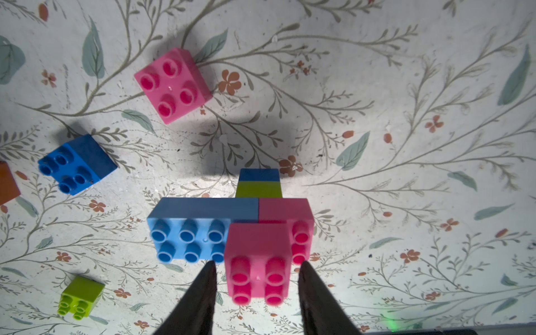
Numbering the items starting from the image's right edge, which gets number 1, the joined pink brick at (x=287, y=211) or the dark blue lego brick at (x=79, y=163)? the joined pink brick
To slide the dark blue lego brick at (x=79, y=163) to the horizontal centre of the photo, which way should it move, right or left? right
